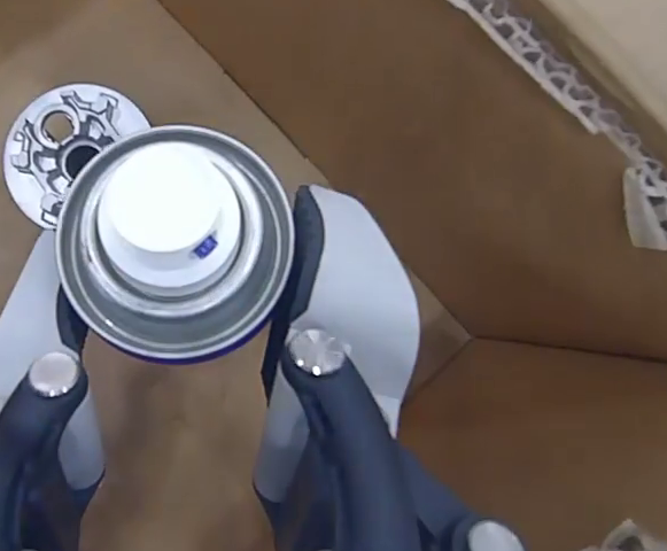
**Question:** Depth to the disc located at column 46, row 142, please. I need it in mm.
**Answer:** approximately 190 mm

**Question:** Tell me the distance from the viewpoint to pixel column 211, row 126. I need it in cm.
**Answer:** approximately 25.3 cm

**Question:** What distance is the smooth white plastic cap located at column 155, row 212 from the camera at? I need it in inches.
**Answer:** approximately 3.3 in

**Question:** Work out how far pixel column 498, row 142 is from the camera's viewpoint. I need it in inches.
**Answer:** approximately 6.1 in

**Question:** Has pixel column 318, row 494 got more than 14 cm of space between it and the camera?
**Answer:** no

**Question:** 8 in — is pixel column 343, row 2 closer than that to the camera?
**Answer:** yes

